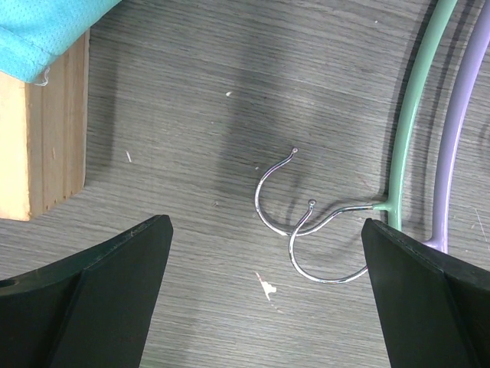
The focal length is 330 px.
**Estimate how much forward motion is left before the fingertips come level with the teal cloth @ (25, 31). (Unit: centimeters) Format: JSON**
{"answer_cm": 4.0}

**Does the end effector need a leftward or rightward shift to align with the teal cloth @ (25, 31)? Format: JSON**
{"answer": "left"}

